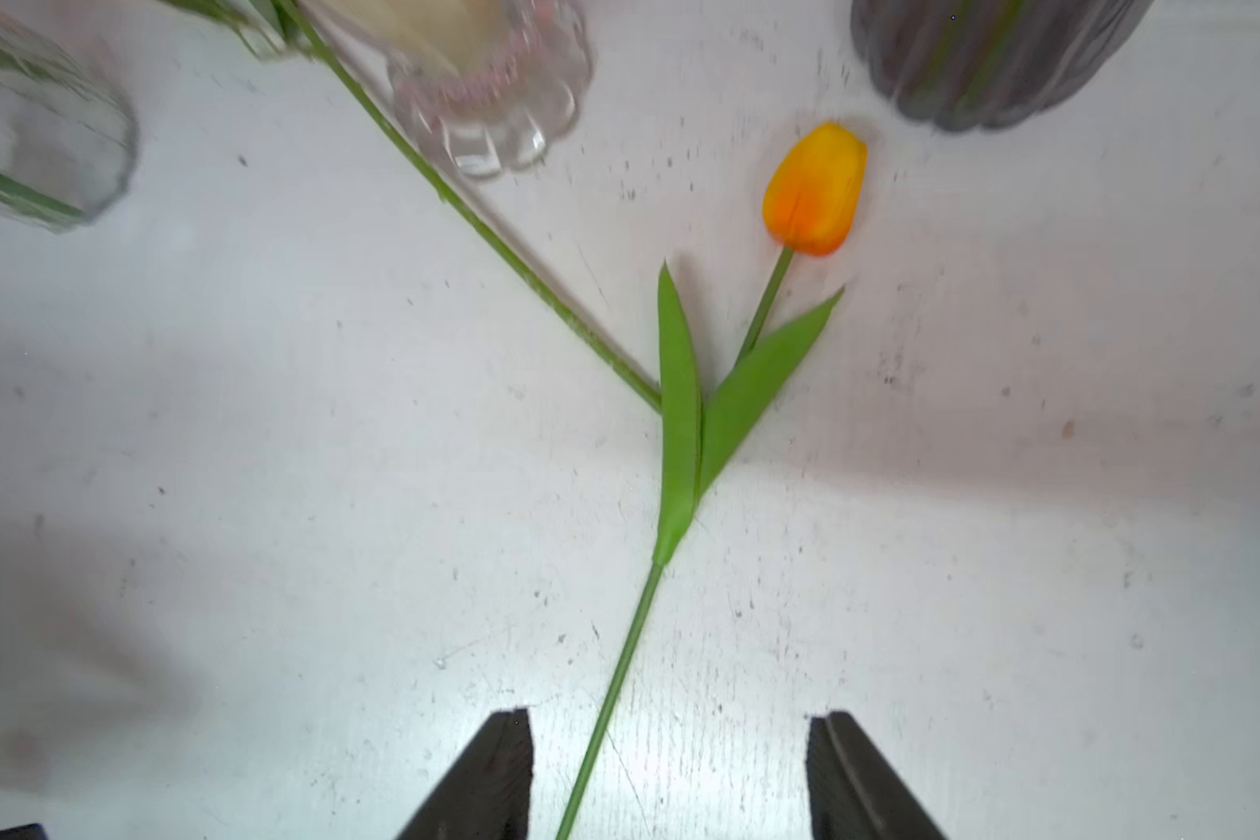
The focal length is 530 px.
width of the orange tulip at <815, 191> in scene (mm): 33
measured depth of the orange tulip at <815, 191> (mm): 200
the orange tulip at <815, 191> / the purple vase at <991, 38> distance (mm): 70
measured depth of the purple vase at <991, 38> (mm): 179
